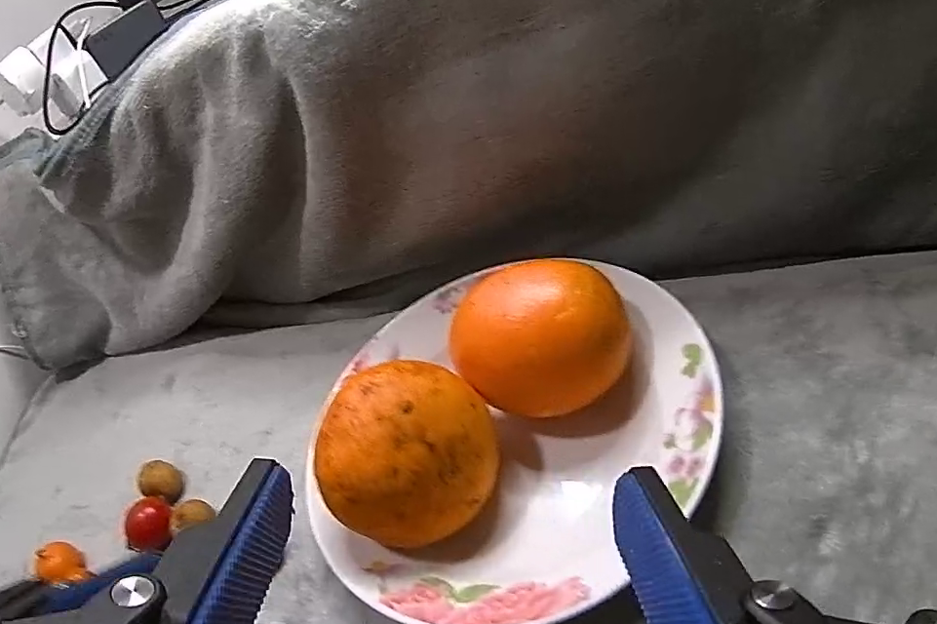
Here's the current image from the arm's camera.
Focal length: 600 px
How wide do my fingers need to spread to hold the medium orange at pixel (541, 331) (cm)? The medium orange at pixel (541, 331): about 7.3 centimetres.
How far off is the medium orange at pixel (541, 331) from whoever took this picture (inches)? Roughly 8.7 inches from the viewpoint.
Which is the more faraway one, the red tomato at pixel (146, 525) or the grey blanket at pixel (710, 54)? Probably the red tomato.
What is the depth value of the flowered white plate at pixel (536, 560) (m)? Estimated at 0.213 metres.
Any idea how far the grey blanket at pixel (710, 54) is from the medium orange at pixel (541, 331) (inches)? It's about 5.1 inches.
